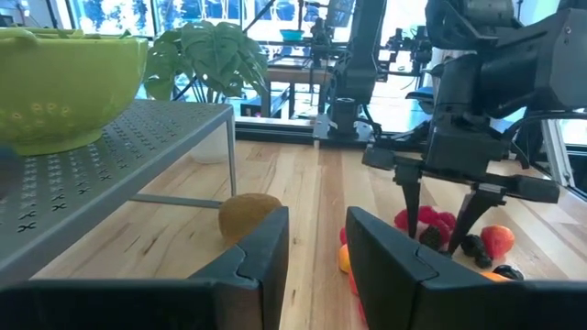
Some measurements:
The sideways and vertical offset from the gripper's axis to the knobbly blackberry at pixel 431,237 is 5 in to the right and 5 in down.
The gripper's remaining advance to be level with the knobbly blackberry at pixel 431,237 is 7 in.
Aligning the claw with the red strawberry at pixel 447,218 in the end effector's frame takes 7 in to the right and 5 in down.
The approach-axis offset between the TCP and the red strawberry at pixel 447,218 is 8 in.
